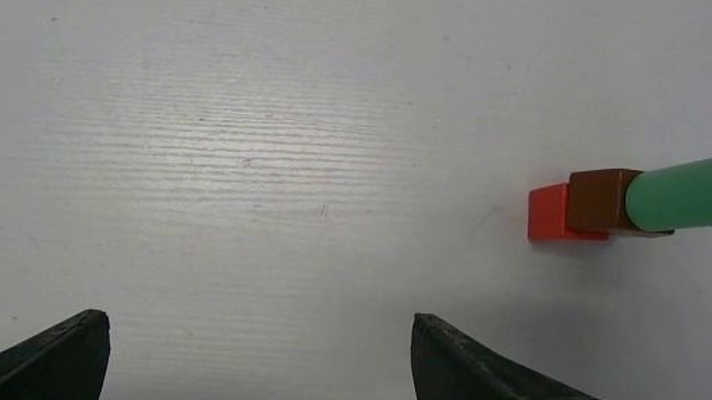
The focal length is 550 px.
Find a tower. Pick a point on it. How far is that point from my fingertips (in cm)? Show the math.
Where the fingertips would meet: at (256, 324), depth ≈ 14.9 cm
Tower: at (601, 201), depth ≈ 27.1 cm
Ahead = object depth - fingertip depth = 27.1 - 14.9 = 12.2 cm
Right of the fingertips ≈ 16.8 cm
Down from the fingertips ≈ -4.8 cm
Distance = √(ahead² + right² + down²) = √(12.2² + 16.8² + (-4.8)²) = 21.3 cm
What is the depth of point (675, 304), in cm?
33.0
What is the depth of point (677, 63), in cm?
33.1
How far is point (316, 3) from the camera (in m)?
0.301
